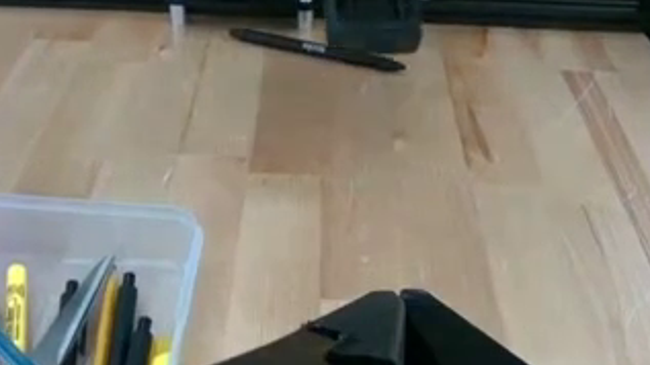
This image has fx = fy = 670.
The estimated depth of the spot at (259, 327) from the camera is 0.331 m.
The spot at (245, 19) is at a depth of 0.560 m.
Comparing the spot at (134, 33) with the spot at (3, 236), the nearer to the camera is the spot at (3, 236).
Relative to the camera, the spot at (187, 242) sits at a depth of 0.340 m.
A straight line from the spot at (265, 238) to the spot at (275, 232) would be 0.008 m long.
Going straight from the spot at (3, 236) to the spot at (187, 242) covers 0.098 m.
